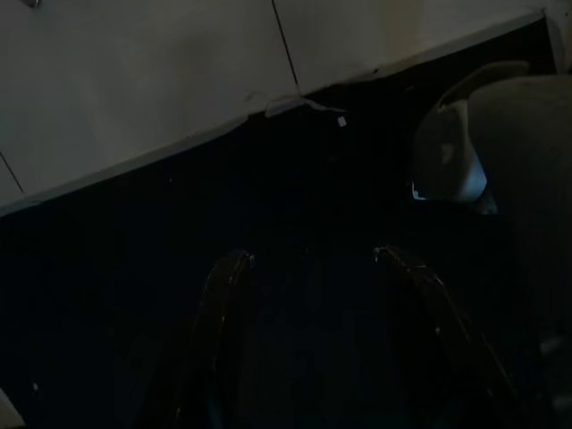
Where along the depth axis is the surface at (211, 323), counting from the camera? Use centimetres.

7.2 cm.

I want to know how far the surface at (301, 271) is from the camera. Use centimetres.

59.6 cm.

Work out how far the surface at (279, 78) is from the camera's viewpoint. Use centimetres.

56.2 cm.

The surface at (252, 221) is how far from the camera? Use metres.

0.584 m.

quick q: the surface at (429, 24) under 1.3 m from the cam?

Yes.

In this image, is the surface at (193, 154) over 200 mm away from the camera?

Yes.

